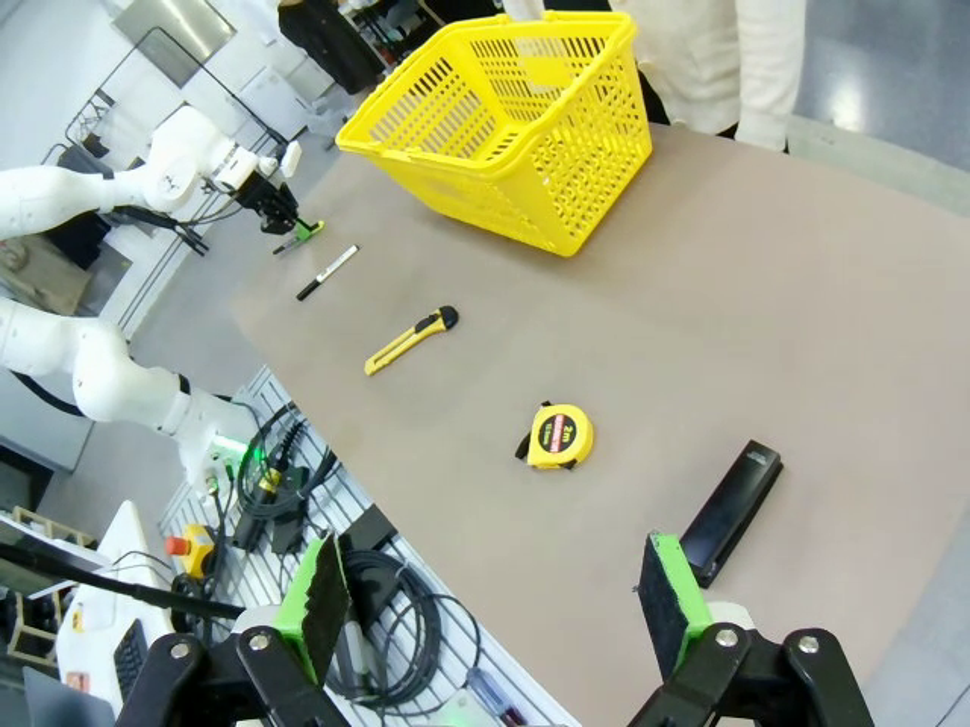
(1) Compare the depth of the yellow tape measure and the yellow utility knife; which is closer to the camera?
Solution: Looks like the yellow tape measure.
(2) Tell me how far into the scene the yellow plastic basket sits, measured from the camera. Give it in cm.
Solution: 45.2 centimeters from the camera.
